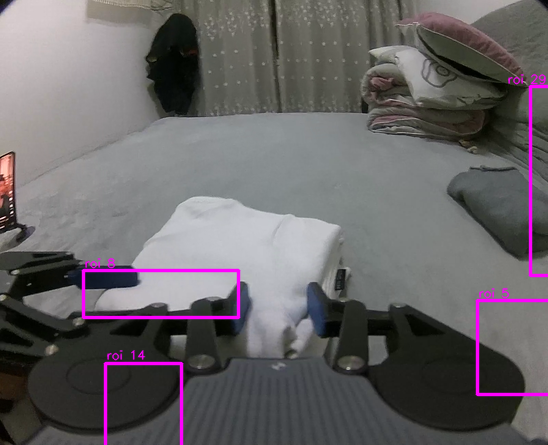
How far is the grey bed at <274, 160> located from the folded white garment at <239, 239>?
The distance separating the grey bed at <274, 160> and the folded white garment at <239, 239> is roughly 14.7 inches.

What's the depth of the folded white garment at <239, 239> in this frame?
The folded white garment at <239, 239> lies at roughly 7.6 inches from the camera.

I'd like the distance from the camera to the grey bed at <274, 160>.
The camera is separated from the grey bed at <274, 160> by 20.9 inches.

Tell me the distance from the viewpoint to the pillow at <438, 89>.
The distance between the lens and the pillow at <438, 89> is 23.2 inches.

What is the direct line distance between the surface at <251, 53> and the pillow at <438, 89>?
Going straight from the surface at <251, 53> to the pillow at <438, 89> covers 80.7 inches.

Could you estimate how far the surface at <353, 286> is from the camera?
From the viewpoint of this photo, the surface at <353, 286> is 8.1 inches away.

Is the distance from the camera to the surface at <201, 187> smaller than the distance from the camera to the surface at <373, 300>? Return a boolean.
false

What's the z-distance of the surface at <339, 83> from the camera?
The distance from the camera to the surface at <339, 83> comes out to 79.5 inches.

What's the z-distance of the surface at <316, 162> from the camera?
The estimated depth of the surface at <316, 162> from the camera is 20.0 inches.

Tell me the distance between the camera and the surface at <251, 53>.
The image puts the surface at <251, 53> at a depth of 80.0 inches.

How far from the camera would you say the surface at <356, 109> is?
The scene depth at the surface at <356, 109> is 82.7 inches.

